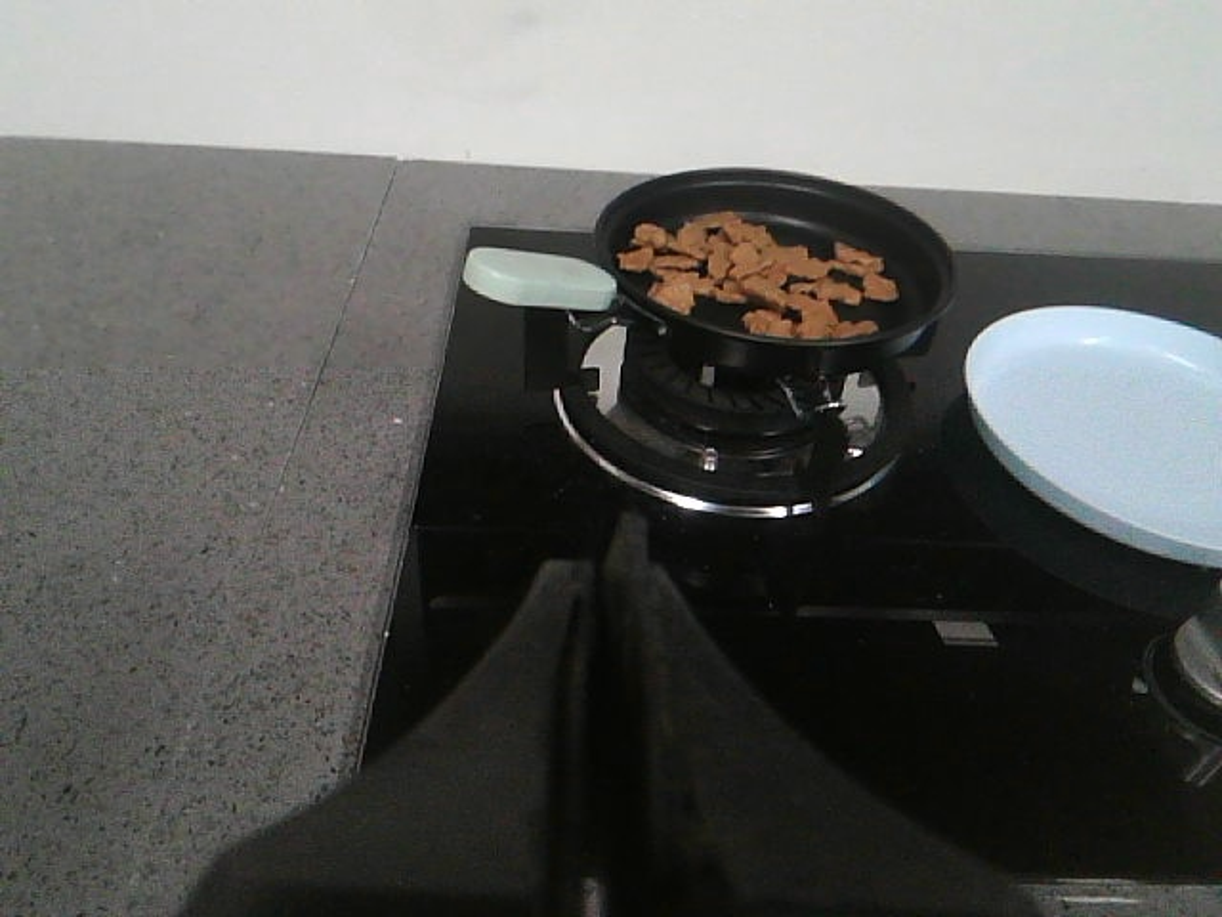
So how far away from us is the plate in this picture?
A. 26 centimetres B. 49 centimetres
B. 49 centimetres
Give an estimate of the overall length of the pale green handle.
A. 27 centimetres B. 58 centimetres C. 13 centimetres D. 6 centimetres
D. 6 centimetres
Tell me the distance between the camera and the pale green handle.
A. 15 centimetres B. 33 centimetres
B. 33 centimetres
